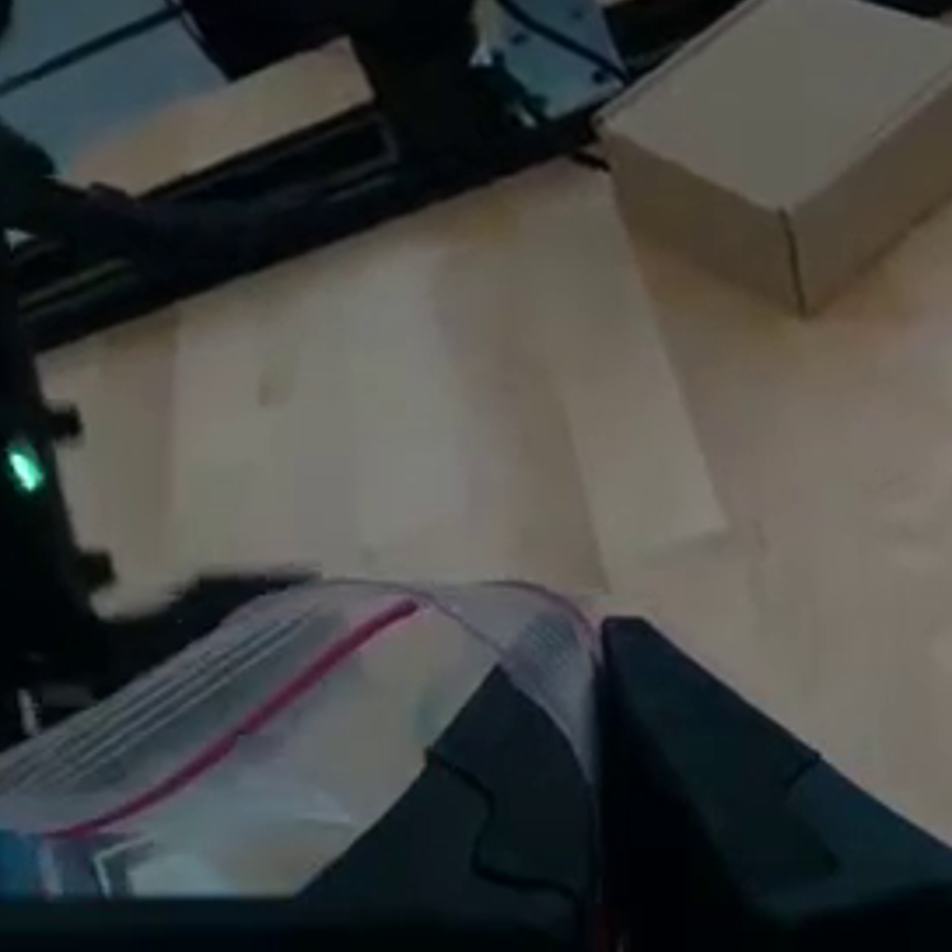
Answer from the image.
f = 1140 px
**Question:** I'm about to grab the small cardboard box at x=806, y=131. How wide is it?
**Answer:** Around 12.7 cm across.

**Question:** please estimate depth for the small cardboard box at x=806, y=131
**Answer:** Close to 40.4 cm.

